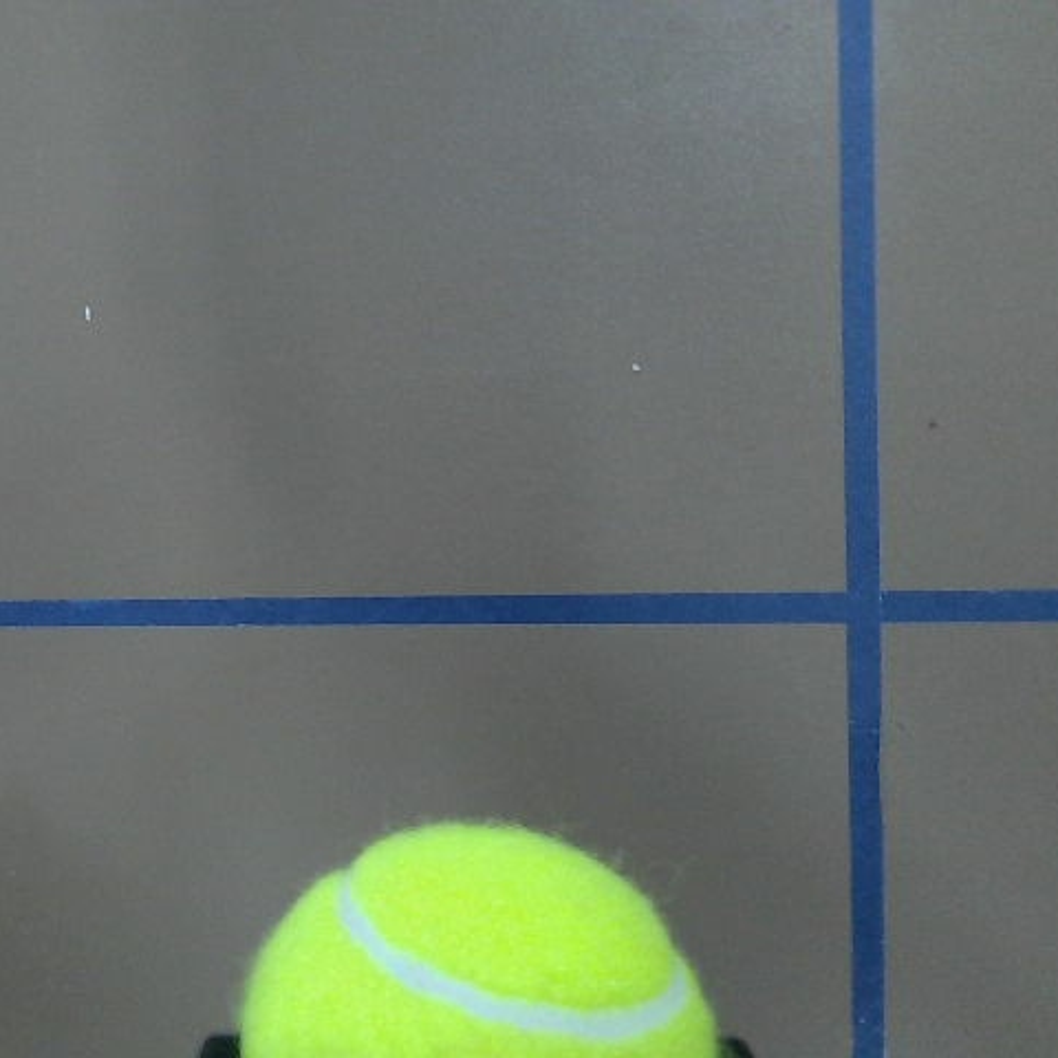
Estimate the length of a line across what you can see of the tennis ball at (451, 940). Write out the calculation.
True size ≈ 6.1 cm
Opposite edges: (267, 940), (668, 940)
Size in the image = 668 - 267 = 401 px
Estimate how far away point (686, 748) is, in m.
0.34
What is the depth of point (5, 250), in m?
0.38
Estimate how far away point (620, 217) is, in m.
0.34
